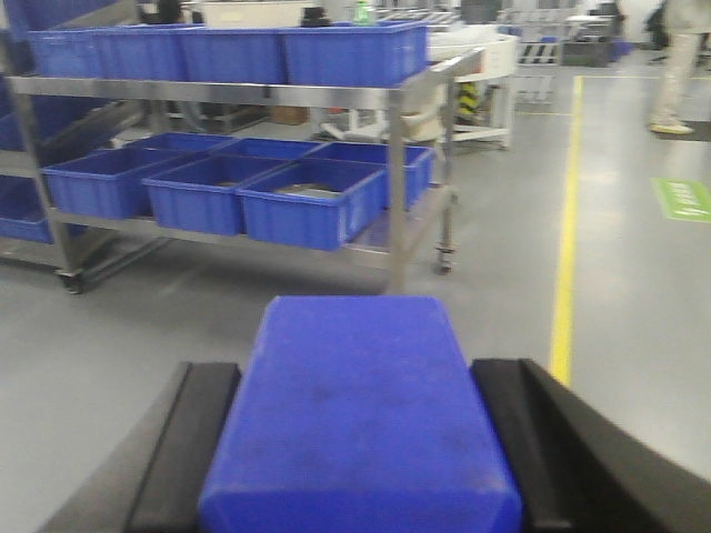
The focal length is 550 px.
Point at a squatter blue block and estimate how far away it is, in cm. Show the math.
Pixel: (359, 432)
Endpoints: (229, 414), (487, 414)
Apparent span = 487 − 229 = 258 px
Real span ≈ 4.1 cm
Depth = focal length × real span / apparent span = 550 × 4.1 / 258 = 8.7 cm
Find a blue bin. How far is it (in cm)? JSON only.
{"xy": [284, 219], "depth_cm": 163.2}
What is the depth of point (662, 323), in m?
1.84
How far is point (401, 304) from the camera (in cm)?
11.9
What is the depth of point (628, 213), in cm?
271.1
